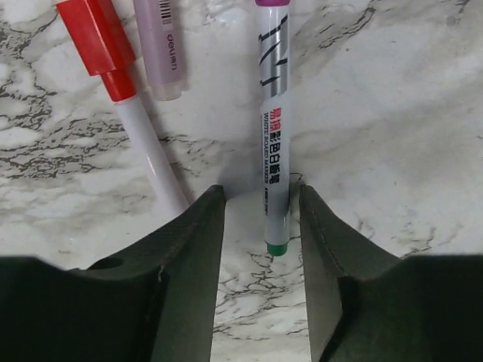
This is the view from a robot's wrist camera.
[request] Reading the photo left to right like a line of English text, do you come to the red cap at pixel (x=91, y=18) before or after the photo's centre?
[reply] Before
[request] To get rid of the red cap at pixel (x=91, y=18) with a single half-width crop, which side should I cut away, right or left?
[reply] Left
